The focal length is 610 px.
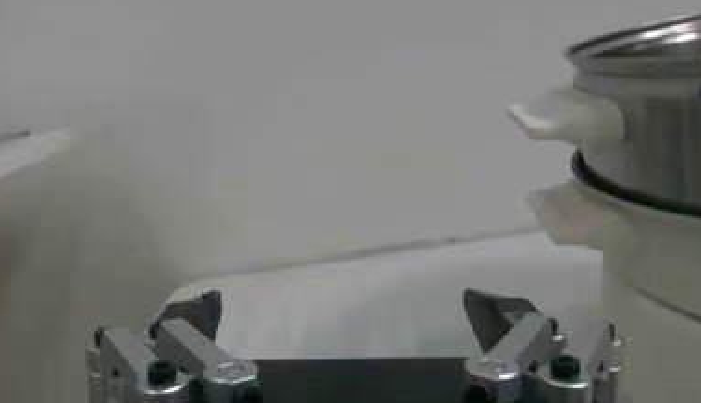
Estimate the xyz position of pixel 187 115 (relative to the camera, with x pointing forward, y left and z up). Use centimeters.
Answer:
(68.3, 18.7, 9.9)

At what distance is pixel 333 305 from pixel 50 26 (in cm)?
44.7

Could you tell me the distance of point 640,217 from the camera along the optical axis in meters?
0.314

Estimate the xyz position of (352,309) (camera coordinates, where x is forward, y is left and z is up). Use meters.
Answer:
(0.589, -0.001, -0.102)

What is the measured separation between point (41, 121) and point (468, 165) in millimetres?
500

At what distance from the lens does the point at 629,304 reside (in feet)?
1.139

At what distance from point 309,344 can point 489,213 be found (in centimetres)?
27.8

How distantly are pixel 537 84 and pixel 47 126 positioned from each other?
1.842 ft

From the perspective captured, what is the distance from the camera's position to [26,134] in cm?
63.6

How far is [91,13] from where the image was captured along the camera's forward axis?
655mm

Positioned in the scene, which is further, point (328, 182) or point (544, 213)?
point (328, 182)

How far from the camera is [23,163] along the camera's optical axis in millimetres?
503

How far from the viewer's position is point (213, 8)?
0.648m

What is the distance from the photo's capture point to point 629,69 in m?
0.296

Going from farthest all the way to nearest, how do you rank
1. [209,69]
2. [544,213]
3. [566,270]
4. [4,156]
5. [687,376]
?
[209,69]
[566,270]
[4,156]
[544,213]
[687,376]

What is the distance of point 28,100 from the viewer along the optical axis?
68.5 cm

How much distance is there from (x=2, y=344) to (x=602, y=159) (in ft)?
2.495

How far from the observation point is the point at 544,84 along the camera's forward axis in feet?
2.156

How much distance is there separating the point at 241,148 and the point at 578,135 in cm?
44.1

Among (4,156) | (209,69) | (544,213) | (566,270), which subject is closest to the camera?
(544,213)

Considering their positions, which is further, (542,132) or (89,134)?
(89,134)

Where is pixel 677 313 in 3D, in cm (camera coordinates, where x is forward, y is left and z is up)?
(31.6, -16.2, -5.5)

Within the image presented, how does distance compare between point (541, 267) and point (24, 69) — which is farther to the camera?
point (24, 69)
